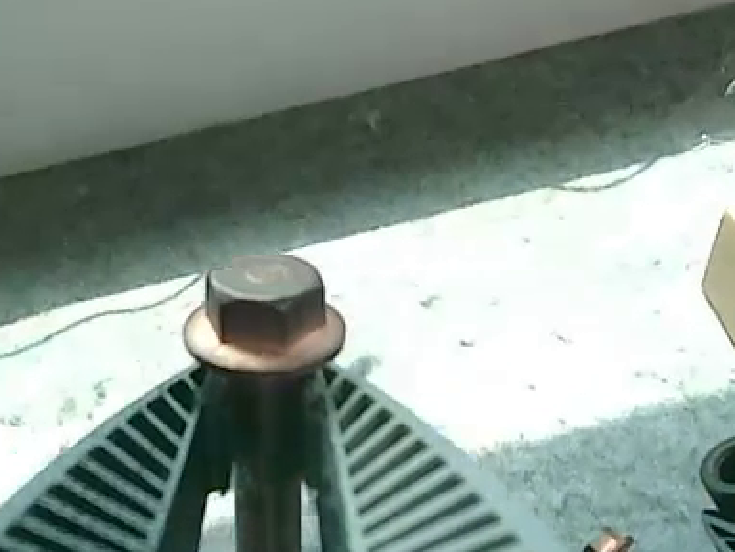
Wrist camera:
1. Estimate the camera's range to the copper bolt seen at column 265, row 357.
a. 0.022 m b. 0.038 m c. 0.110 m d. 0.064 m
c
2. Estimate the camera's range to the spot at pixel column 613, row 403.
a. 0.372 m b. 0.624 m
a
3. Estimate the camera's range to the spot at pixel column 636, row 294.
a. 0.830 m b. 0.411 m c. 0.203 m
b
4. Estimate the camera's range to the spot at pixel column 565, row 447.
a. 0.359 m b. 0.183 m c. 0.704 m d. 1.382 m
a
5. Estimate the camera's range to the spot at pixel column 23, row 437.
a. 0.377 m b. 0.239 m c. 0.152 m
a
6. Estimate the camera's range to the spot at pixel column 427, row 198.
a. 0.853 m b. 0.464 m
b
